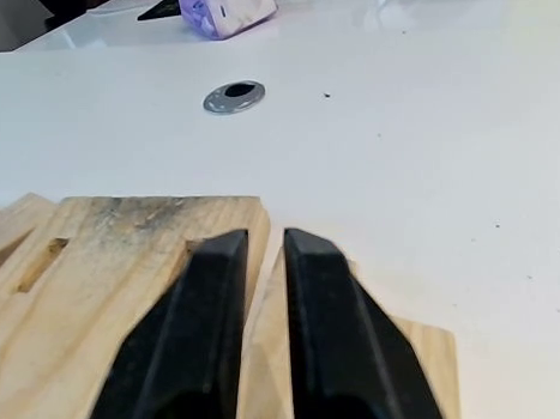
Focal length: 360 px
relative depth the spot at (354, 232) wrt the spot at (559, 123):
-33 mm
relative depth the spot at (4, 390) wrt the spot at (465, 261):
-37 mm
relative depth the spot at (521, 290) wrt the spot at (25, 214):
-75 mm
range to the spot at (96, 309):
149 mm
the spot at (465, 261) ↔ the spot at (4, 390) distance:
194 mm
